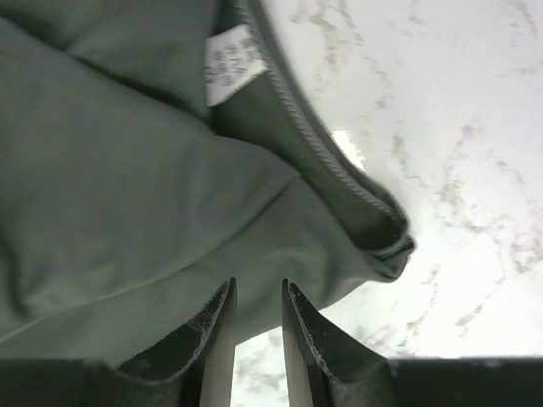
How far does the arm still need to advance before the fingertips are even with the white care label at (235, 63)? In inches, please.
3.5in along the approach axis.
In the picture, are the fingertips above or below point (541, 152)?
The fingertips appear below point (541, 152) in the picture.
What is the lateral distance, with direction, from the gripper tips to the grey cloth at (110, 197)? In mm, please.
About 73mm to the left, I think.
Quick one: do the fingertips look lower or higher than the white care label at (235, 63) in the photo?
The fingertips are lower in the photo.
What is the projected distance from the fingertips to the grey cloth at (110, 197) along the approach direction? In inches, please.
Estimated 2.3in.
